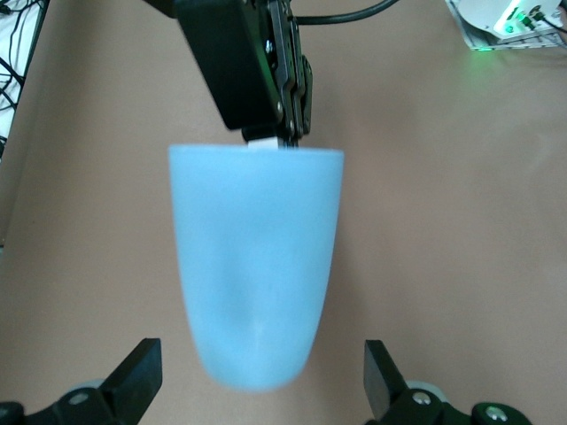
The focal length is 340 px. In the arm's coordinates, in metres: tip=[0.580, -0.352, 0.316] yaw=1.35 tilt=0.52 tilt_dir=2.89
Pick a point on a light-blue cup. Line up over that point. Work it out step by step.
Light-blue cup: pixel (257, 210)
Going straight down, the gripper lands at: (269, 352)
Offset right in the picture ≈ -0.005 m
Offset up in the picture ≈ 0.071 m
Picture right, in the arm's axes = (cos(yaw), sin(yaw)) = (cos(1.35), sin(1.35)) = (0.219, 0.976)
Picture up, in the arm's axes = (-sin(yaw), cos(yaw)) = (-0.976, 0.219)
Move = offset right × picture right + offset up × picture up = -0.005 × (0.219, 0.976) + 0.071 × (-0.976, 0.219) = (-0.070, 0.011) m
Target = tip + move = (0.580, -0.352) + (-0.070, 0.011) = (0.510, -0.341) m
Distance to move = √((-0.070)² + 0.011²) = 0.071 m
Lined up before moving (within 0.02 m)? 0.071 ≥ 0.02, so no
